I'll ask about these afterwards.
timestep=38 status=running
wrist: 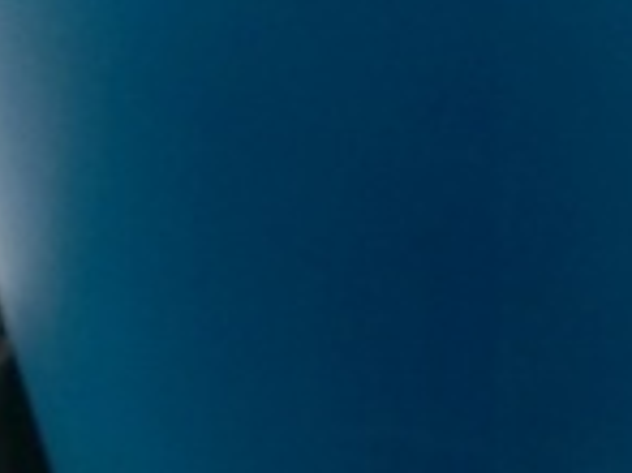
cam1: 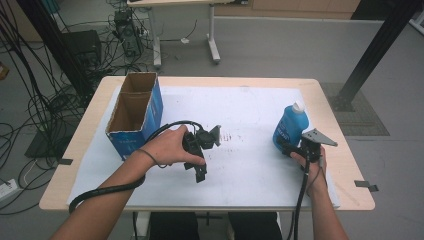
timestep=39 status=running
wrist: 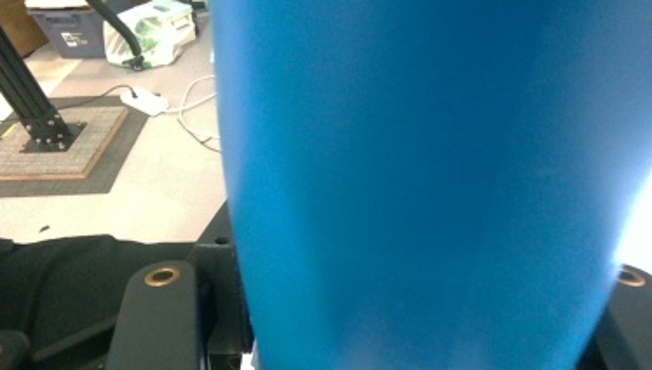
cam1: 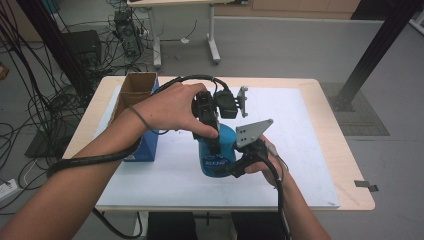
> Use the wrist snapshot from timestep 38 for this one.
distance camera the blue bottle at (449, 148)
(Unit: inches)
1.7
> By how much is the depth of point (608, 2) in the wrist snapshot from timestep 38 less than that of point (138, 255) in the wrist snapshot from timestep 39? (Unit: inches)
13.3
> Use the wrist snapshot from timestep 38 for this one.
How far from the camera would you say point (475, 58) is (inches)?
1.6
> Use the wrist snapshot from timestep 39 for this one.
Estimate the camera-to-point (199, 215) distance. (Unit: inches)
48.5
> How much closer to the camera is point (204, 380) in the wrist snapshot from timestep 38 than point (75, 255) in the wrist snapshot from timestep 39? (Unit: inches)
12.2
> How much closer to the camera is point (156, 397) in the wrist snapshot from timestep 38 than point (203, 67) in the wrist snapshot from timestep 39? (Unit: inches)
77.7
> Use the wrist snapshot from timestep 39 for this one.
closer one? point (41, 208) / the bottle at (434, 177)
bottle at (434, 177)
